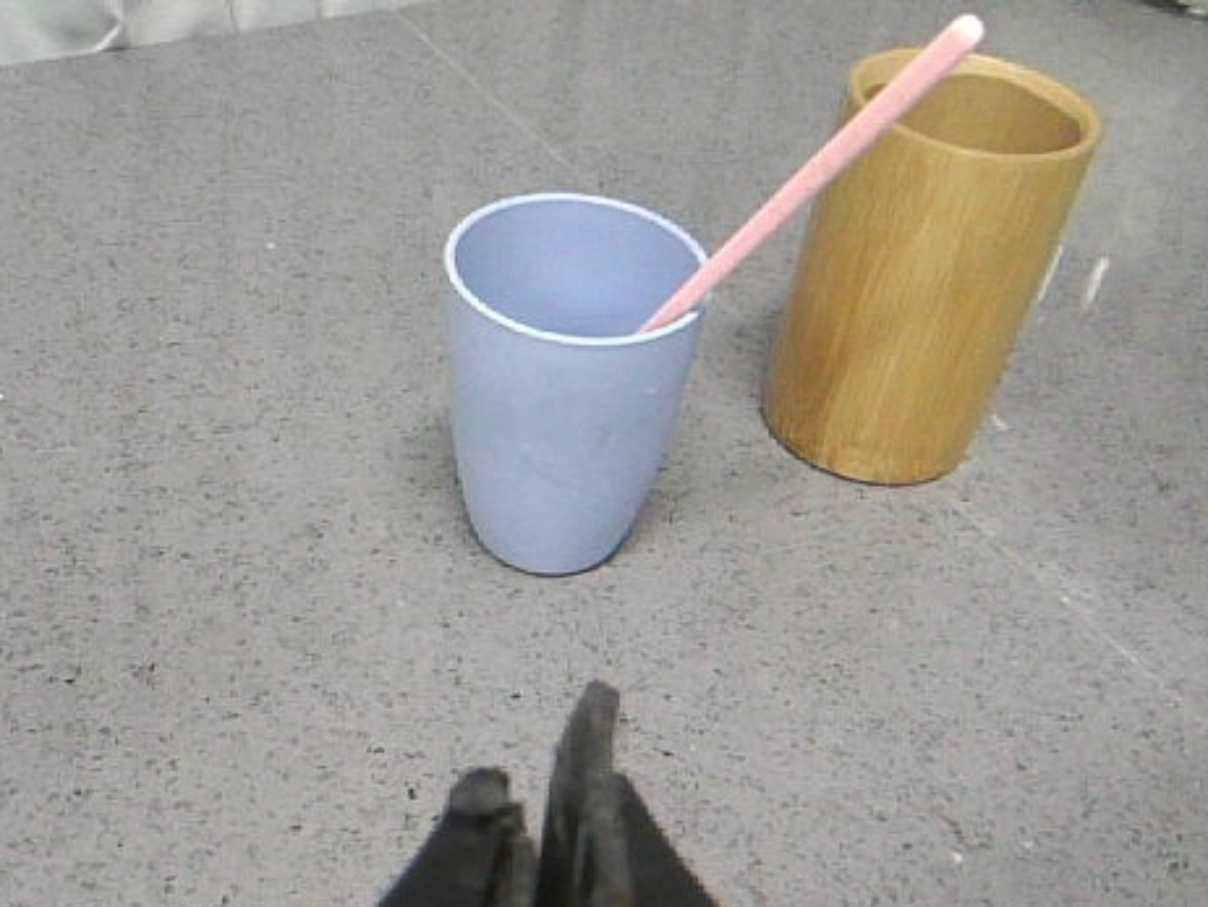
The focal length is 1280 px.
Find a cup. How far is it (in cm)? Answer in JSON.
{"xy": [566, 398], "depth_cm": 36.0}
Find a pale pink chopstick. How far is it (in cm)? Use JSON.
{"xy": [942, 58], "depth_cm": 28.2}
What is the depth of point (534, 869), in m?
0.115
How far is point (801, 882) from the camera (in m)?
0.357
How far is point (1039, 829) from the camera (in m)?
0.377
